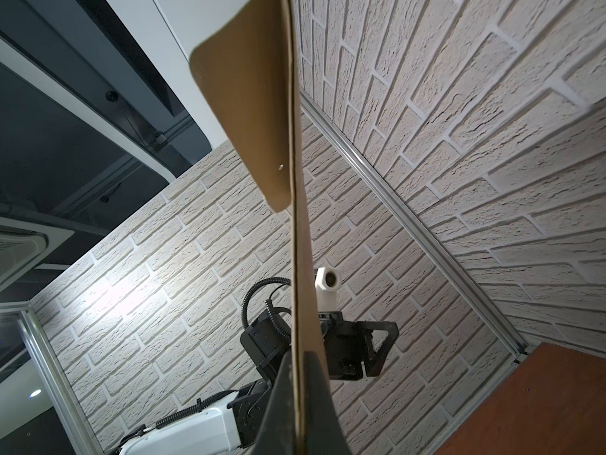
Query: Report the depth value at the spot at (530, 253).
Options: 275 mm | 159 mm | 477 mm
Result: 477 mm
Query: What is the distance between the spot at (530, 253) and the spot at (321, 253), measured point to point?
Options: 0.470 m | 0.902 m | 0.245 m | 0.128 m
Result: 0.470 m
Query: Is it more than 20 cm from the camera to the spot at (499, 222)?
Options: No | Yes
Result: Yes
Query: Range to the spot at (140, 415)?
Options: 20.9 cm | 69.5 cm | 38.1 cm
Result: 69.5 cm
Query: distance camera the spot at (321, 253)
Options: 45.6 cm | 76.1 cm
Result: 76.1 cm
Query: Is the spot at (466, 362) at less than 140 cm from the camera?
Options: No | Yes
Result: Yes
